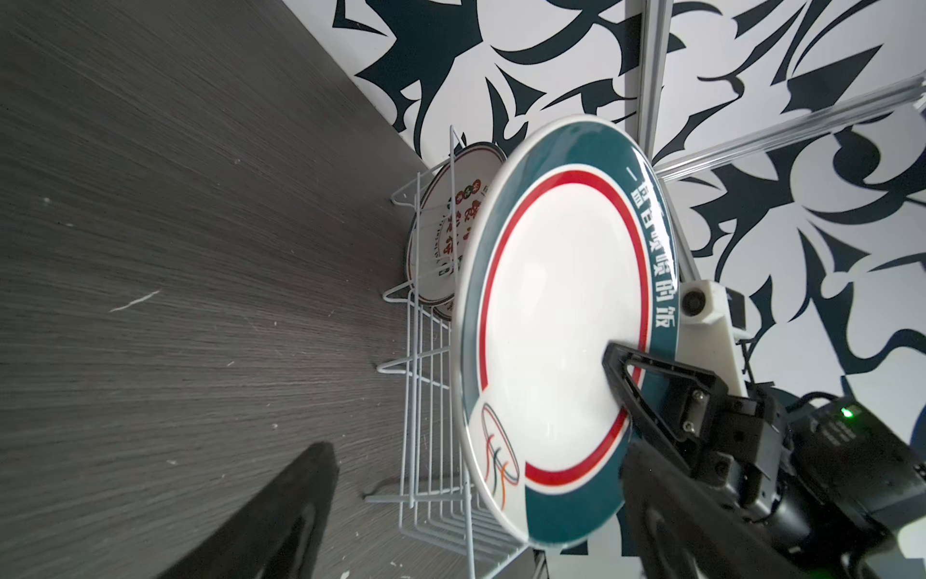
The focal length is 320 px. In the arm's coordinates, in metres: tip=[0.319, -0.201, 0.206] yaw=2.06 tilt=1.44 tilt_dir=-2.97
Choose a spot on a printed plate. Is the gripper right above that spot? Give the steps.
Printed plate: pixel (444, 236)
Going straight down, the gripper lands at: (97, 516)
Offset right in the image ≈ 0.142 m
Offset up in the image ≈ 0.306 m
Image right, in the arm's axes = (cos(yaw), sin(yaw)) = (cos(2.06), sin(2.06)) = (-0.470, 0.883)
Image up, in the arm's axes = (-sin(yaw), cos(yaw)) = (-0.883, -0.470)
Move = offset right × image right + offset up × image up = 0.142 × (-0.470, 0.883) + 0.306 × (-0.883, -0.470) = (-0.337, -0.018) m
Goal = tip + move = (0.319, -0.201) + (-0.337, -0.018) = (-0.018, -0.219) m
Length of the move = √((-0.337)² + (-0.018)²) = 0.337 m
Lined up (within 0.02 m)? 0.337 ≥ 0.02, so no
